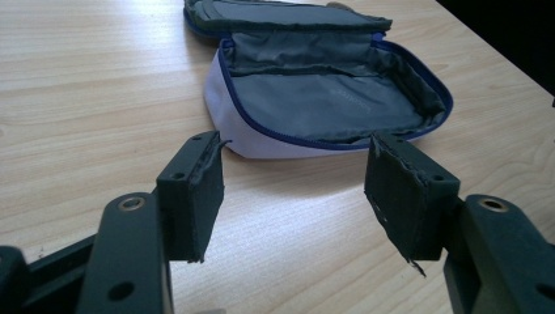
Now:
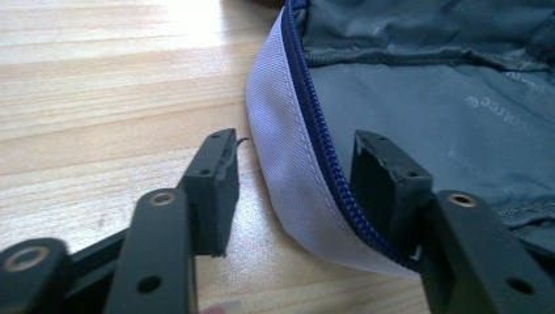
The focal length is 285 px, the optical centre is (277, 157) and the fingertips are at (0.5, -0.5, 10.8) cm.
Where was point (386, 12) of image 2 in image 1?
[278, 47]
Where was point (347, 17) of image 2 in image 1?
[257, 51]
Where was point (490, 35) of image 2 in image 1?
[342, 58]
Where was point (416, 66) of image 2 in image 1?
[300, 74]
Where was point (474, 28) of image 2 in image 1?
[332, 54]
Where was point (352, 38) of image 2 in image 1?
[262, 62]
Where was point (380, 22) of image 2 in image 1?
[276, 53]
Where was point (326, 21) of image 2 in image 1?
[245, 53]
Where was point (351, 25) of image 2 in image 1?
[260, 55]
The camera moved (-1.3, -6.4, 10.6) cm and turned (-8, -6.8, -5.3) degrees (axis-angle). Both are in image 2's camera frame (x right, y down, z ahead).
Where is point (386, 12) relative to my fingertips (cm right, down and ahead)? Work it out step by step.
In image 1: (278, 47)
Lens distortion: small
Corrected for the turn = (278, 47) rotated by (8, 6.8, 5.3) degrees = (326, -1)
Disparity in x = 326 - 386 = -60 px
Pixels from centre = 326 - 277 = 49 px
Depth = (focal length * move right - pixels from centre * move ahead) / disparity = (285 * (-1.3) - 49 * 10.6) / (-60) = (-370.5 - 519.4) / (-60) = -889.9 / (-60) = 14.8 cm
Right of the camera = (x - centre x) * depth / focal length = (386 - 277) * 14.8 / 285 = 5.7 cm
Down from the camera = (y - centre y) * depth / focal length = (12 - 157) * 14.8 / 285 = -7.5 cm
Offset = (right, down, depth) - fingertips = (5.7, -7.5, 14.8) - (0.5, -0.5, 10.8) = (5.2, -7.0, 4.0) cm
If I closed now, would that point be between the fingertips? no
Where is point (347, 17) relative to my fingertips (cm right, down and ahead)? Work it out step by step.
In image 1: (257, 51)
Lens distortion: small
Corrected for the turn = (257, 51) rotated by (8, 6.8, 5.3) degrees = (303, 3)
Disparity in x = 303 - 347 = -44 px
Pixels from centre = 303 - 277 = 26 px
Depth = (focal length * move right - pixels from centre * move ahead) / disparity = (285 * (-1.3) - 26 * 10.6) / (-44) = (-370.5 - 275.6) / (-44) = -646.1 / (-44) = 14.7 cm
Right of the camera = (x - centre x) * depth / focal length = (347 - 277) * 14.7 / 285 = 3.6 cm
Down from the camera = (y - centre y) * depth / focal length = (17 - 157) * 14.7 / 285 = -7.2 cm
Offset = (right, down, depth) - fingertips = (3.6, -7.2, 14.7) - (0.5, -0.5, 10.8) = (3.1, -6.7, 3.9) cm
If I closed now, would that point be between the fingertips? no
